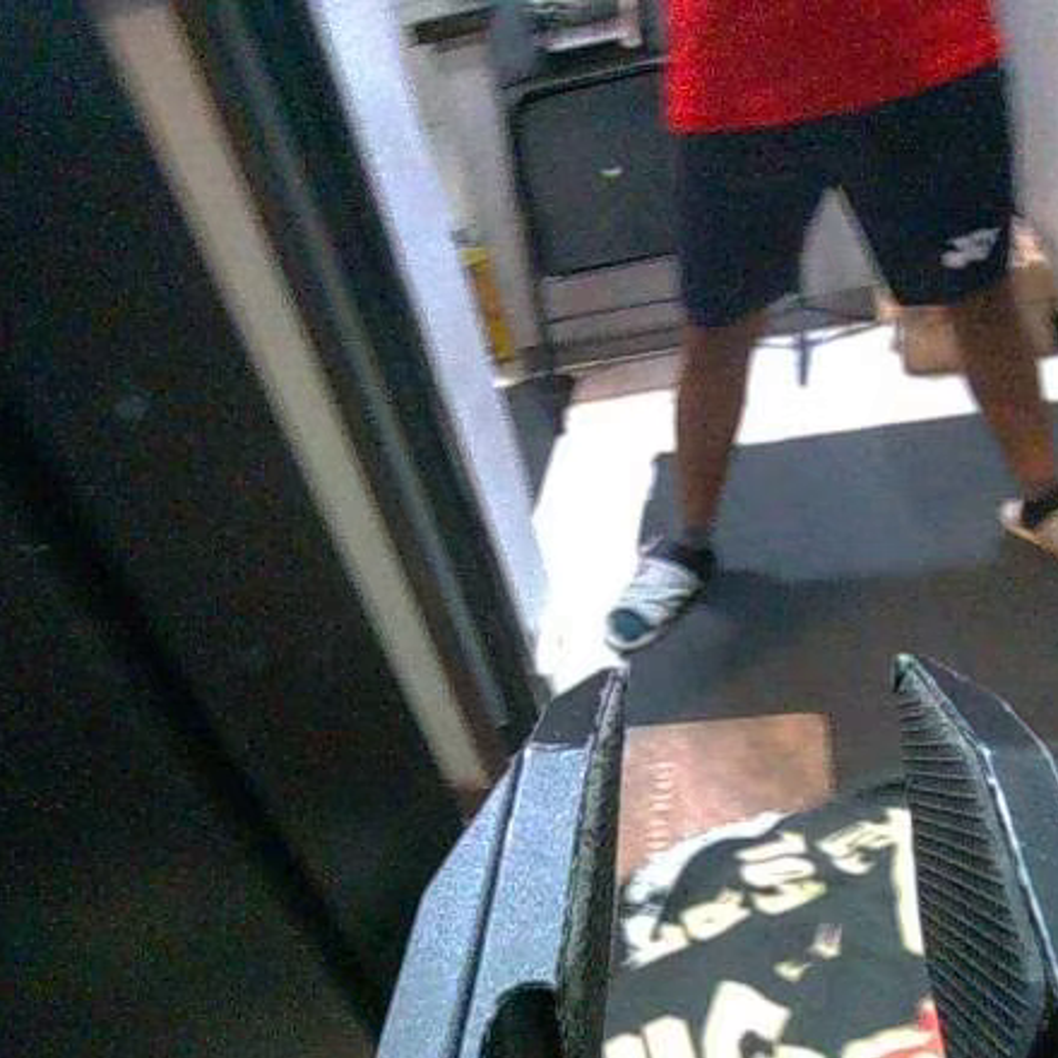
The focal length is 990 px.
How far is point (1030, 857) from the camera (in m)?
0.077
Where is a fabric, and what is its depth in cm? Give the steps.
Location: (751, 61)
Edges: (669, 66), (984, 66)
Apparent span = 984 − 669 = 315 px
Real span ≈ 33.1 cm
Distance from the camera = focal length × real span / apparent span = 990 × 33.1 / 315 = 104.0 cm
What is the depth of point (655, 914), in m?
0.369
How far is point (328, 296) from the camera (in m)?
0.884
